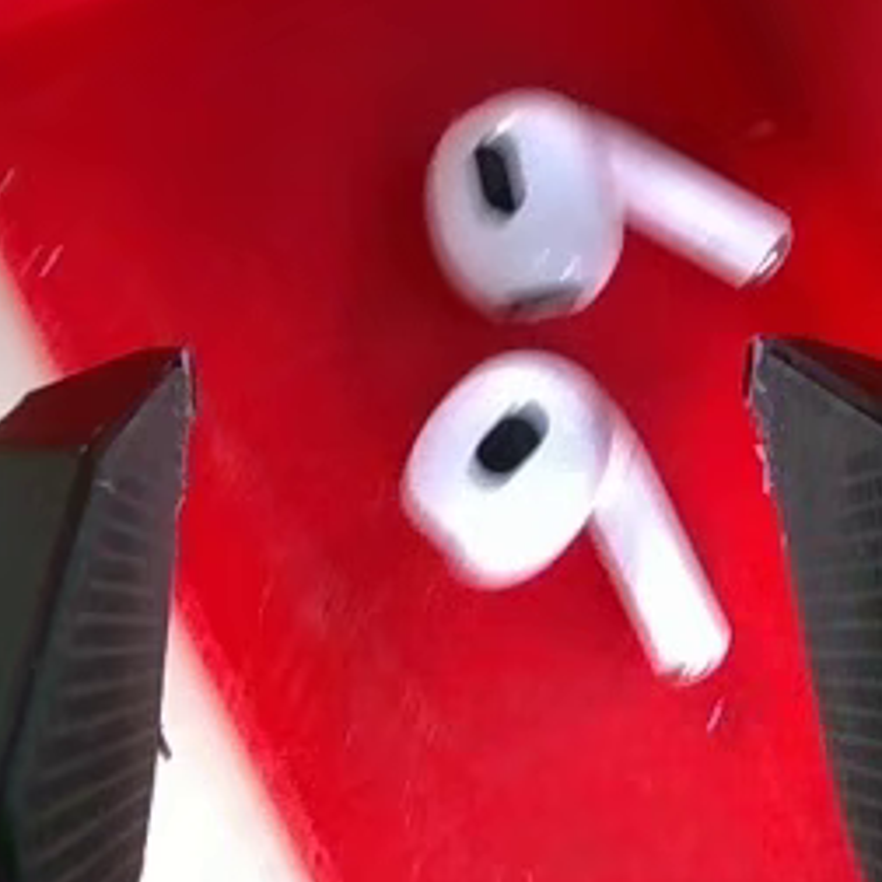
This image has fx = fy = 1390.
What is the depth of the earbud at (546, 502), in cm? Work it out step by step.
Actual span ≈ 3.4 cm
Edge pixels: (453, 392), (695, 678)
Apparent span = sqrt((695 - 453)^2 + (678 - 392)^2) = 375 px
Depth = focal length * actual span / apparent span = 1390 * 3.4 / 375 = 12.6 cm
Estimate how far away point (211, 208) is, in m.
0.128
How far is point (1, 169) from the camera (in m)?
0.124
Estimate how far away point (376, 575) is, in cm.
12.5
